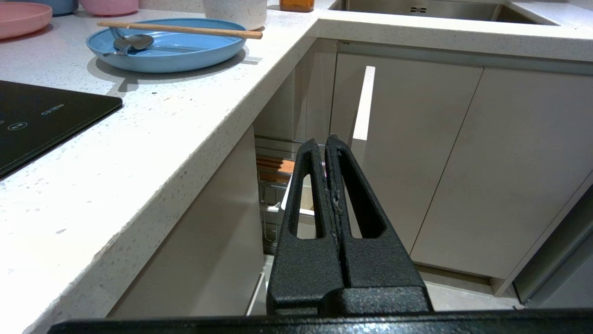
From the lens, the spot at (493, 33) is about 57.5 centimetres away.
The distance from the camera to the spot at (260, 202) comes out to 69.9 centimetres.
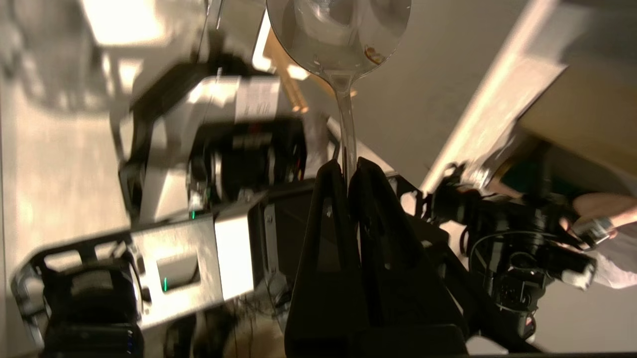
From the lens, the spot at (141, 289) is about 43.9 centimetres away.
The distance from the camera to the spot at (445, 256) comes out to 37.7 centimetres.
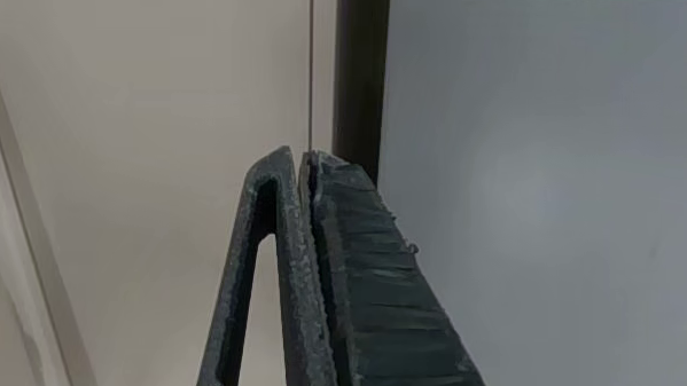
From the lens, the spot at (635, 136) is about 49.9 centimetres away.
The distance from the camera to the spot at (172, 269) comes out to 77.3 centimetres.
